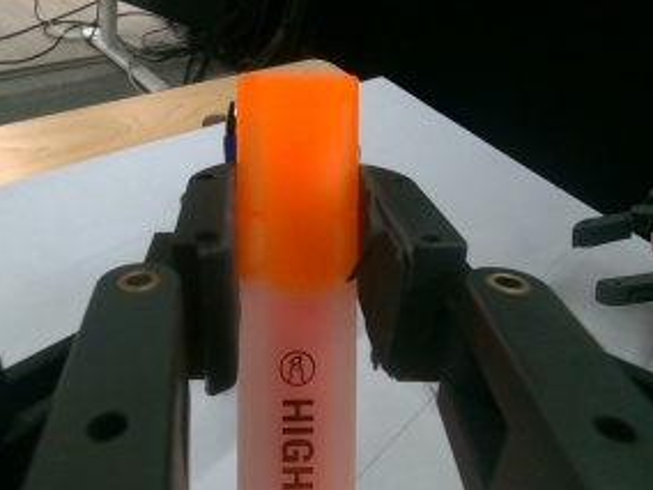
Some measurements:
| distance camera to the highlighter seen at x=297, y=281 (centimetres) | 10.0 |
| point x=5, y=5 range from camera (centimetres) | 180.7 |
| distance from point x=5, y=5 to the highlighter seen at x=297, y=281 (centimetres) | 231.0 |
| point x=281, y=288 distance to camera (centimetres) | 10.0 |
